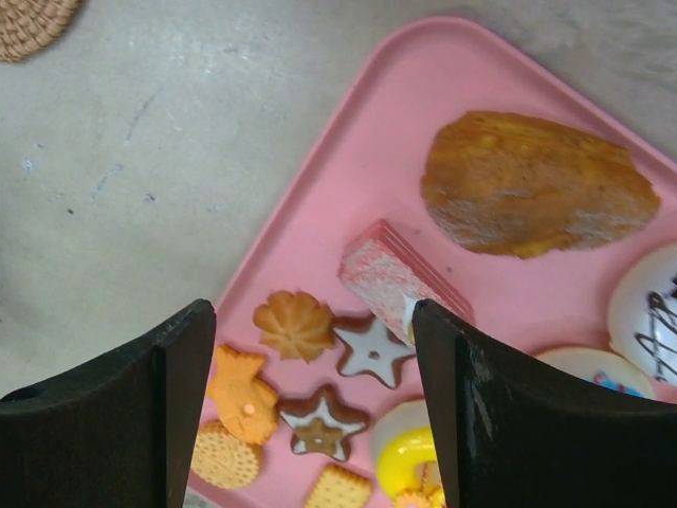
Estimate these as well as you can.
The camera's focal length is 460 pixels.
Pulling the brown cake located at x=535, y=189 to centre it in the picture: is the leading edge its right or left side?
left
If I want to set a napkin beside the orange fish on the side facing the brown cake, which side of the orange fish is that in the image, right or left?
right
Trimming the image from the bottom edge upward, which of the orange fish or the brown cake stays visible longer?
the brown cake
